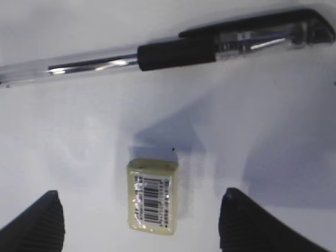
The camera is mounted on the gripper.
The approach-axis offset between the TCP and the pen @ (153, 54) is 2 centimeters.
